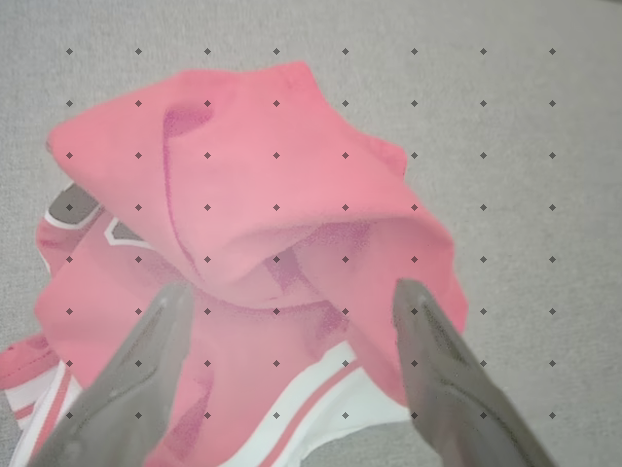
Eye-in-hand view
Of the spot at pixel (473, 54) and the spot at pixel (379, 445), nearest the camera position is the spot at pixel (379, 445).
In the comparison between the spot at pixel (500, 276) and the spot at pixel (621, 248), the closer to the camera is the spot at pixel (500, 276).
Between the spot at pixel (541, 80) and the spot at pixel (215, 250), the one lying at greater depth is the spot at pixel (541, 80).
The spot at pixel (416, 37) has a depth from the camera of 16.9 inches.
